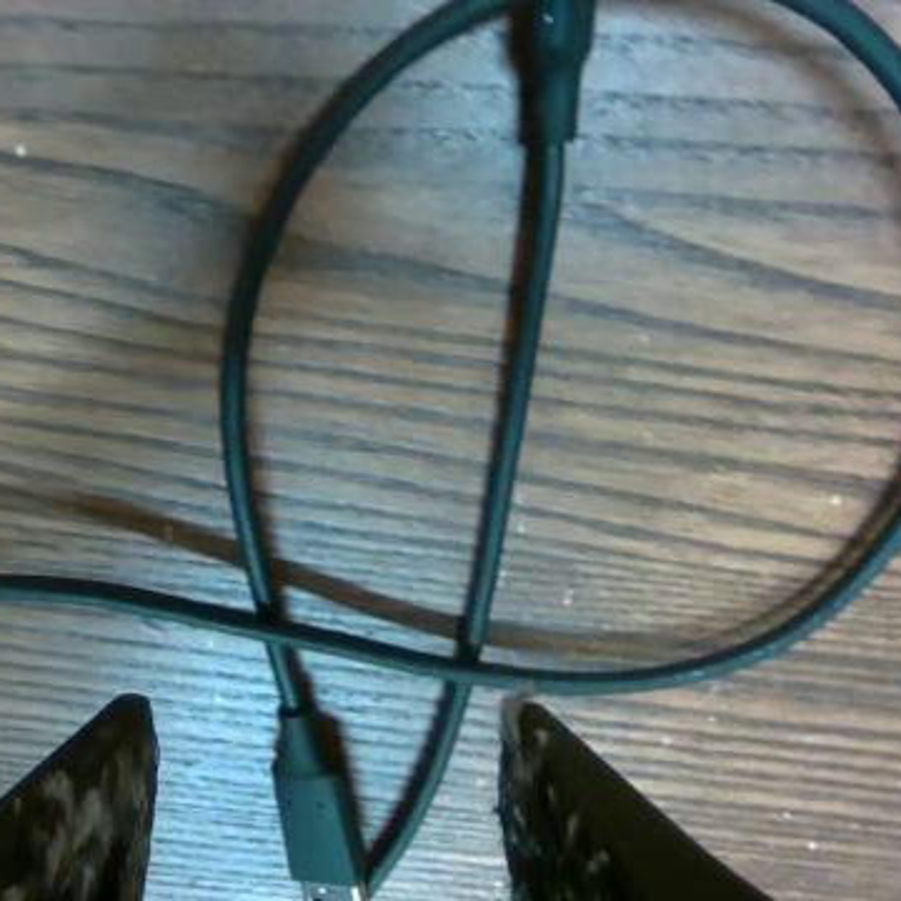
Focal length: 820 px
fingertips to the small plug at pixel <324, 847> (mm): 68
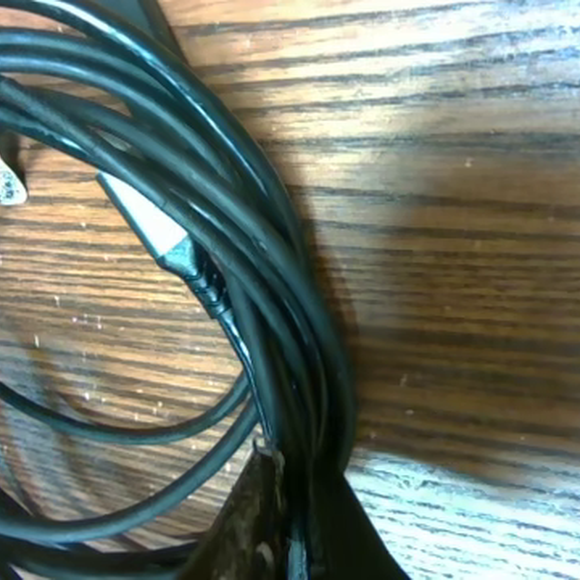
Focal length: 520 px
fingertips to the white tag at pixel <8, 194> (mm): 97
